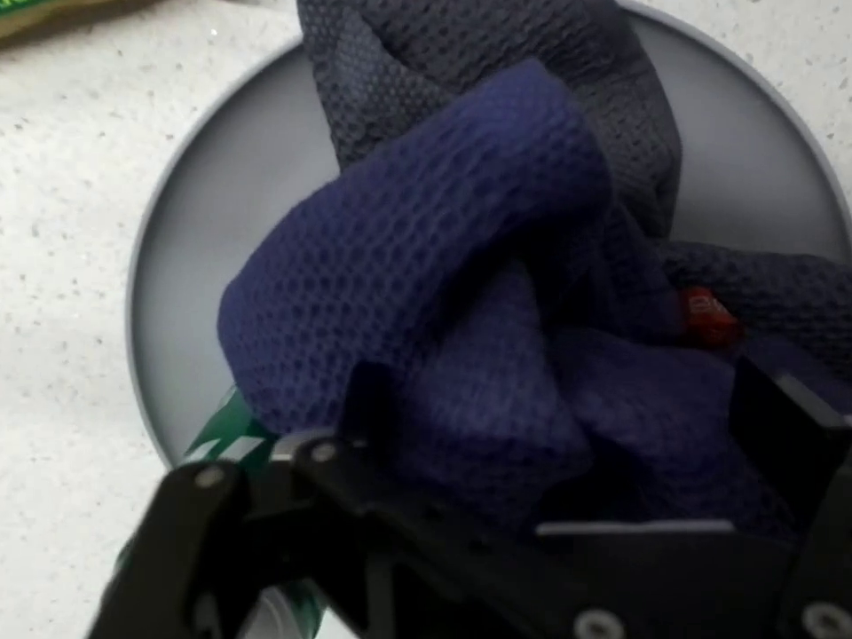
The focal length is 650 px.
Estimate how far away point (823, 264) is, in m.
0.205
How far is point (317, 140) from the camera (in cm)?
21.8
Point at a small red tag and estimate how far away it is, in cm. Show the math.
Position in the image: (709, 317)
Edges: (683, 318), (737, 317)
Size in the image = sqrt((737 - 683)**2 + (318 - 317)**2) = 54 px
Physical size ~ 1.8 cm
Distance = focal length * physical size / size in the image = 650 * 1.8 / 54 = 21.7 cm
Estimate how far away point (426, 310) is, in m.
0.134
